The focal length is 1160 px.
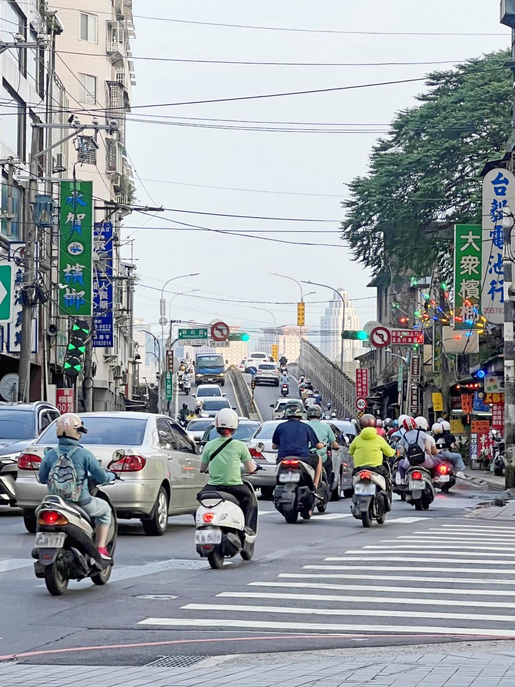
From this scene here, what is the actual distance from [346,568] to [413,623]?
3440mm

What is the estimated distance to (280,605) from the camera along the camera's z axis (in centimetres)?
965

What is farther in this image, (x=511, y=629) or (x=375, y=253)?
(x=375, y=253)

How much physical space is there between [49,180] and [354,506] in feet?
53.1

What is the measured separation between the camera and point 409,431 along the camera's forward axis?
2284 cm

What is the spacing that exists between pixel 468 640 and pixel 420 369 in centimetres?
5503

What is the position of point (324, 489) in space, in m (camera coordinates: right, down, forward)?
(1.09, 2.38, 19.03)

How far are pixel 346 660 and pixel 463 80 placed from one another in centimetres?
4342

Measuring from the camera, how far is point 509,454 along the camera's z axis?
27781 mm

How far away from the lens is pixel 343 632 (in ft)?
27.6

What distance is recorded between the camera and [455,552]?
541 inches

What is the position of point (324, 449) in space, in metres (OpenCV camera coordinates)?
(1.21, 1.92, 21.09)

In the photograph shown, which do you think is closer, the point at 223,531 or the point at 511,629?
the point at 511,629

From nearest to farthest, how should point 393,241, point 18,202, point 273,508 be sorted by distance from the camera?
point 273,508
point 18,202
point 393,241

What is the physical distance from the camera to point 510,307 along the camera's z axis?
92.6 ft

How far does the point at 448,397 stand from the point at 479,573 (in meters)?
44.2

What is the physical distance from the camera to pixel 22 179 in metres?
40.1

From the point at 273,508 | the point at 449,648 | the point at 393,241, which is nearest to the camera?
the point at 449,648

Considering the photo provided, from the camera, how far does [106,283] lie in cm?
5238

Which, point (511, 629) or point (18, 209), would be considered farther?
point (18, 209)

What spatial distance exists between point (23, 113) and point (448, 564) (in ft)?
106

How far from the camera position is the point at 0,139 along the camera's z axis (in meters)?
37.6

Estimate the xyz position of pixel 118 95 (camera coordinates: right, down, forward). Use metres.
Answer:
(-9.40, -16.79, 78.69)
